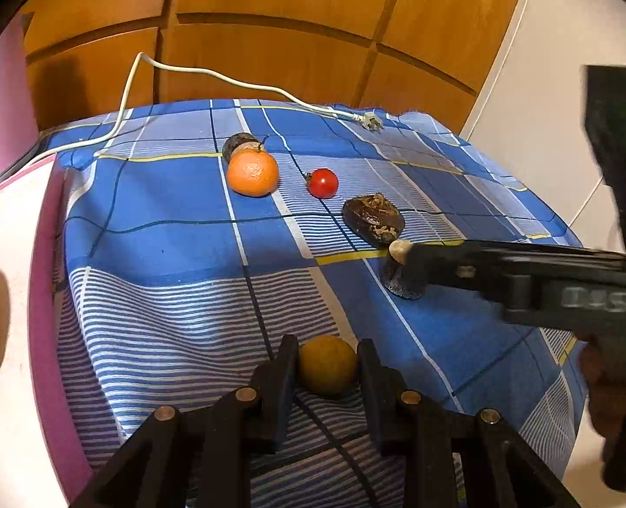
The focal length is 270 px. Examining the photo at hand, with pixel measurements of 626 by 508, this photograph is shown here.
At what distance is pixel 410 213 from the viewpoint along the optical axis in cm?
24.4

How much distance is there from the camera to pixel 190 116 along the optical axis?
306mm

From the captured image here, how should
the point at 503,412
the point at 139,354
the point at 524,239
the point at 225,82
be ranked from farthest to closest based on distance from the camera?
the point at 225,82 > the point at 524,239 > the point at 503,412 > the point at 139,354

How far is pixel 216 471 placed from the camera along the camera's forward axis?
0.142 ft

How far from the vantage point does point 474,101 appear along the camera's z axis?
0.584m

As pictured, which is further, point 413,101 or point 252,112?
point 413,101

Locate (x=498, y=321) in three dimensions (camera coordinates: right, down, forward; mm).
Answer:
(141, 49, 163)

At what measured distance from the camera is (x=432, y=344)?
5.48 inches

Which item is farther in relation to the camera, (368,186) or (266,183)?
(368,186)

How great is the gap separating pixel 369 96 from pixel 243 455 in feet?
1.977

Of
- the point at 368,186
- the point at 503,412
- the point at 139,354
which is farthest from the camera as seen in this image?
the point at 368,186

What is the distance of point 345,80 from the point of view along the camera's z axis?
17.69 inches

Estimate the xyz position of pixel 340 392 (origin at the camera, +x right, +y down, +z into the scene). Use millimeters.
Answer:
(11, 58, 101)

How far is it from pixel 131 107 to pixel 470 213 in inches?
21.46

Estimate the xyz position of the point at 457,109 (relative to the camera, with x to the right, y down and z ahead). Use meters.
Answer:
(0.395, -0.414, 0.589)

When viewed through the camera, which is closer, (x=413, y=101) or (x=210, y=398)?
(x=210, y=398)

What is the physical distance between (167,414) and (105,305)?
2.46 inches

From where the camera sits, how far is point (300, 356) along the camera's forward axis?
0.346ft

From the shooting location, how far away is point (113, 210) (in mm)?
155

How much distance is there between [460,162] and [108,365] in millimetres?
578

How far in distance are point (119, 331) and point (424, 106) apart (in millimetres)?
712

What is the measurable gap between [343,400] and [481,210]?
328 mm

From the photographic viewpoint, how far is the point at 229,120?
31.4 centimetres
